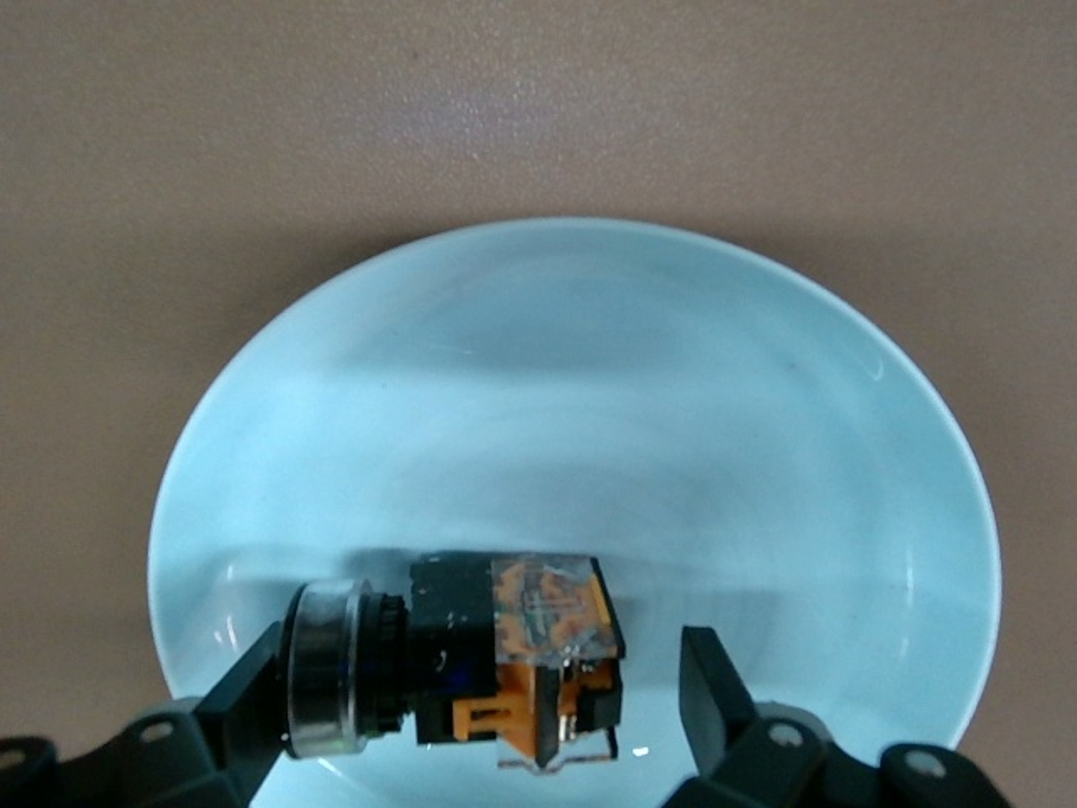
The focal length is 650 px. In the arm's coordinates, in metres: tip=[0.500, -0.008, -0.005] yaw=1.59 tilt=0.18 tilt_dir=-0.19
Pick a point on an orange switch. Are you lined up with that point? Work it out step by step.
Orange switch: at (507, 662)
Where the gripper would land: (499, 643)
Error right in the image: about 0.004 m
Error up in the image: about 0.019 m (measured parallel to the ground, though from here the point appears below the landing spot)
Image right, in the arm's axes = (cos(yaw), sin(yaw)) = (cos(1.59), sin(1.59)) = (-0.019, 1.000)
Image up, in the arm's axes = (-sin(yaw), cos(yaw)) = (-1.000, -0.019)
Move = error right * image right + error up * image up = 0.004 * (-0.019, 1.000) + 0.019 * (-1.000, -0.019) = (-0.019, 0.004) m
Goal = tip + move = (0.500, -0.008) + (-0.019, 0.004) = (0.481, -0.004) m
Distance to move = sqrt((-0.019)^2 + 0.004^2) = 0.019 m
Lined up (within 0.02 m)? 0.019 < 0.02, so yes
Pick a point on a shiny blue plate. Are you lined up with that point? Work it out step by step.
Shiny blue plate: at (640, 406)
Where the gripper would land: (499, 643)
Error right in the image: about 0.033 m
Error up in the image: about 0.062 m
Image right, in the arm's axes = (cos(yaw), sin(yaw)) = (cos(1.59), sin(1.59)) = (-0.019, 1.000)
Image up, in the arm's axes = (-sin(yaw), cos(yaw)) = (-1.000, -0.019)
Move = error right * image right + error up * image up = 0.033 * (-0.019, 1.000) + 0.062 * (-1.000, -0.019) = (-0.063, 0.032) m
Goal = tip + move = (0.500, -0.008) + (-0.063, 0.032) = (0.437, 0.024) m
Distance to move = sqrt((-0.063)^2 + 0.032^2) = 0.071 m
Lined up (within 0.02 m)? 0.071 >= 0.02, so no
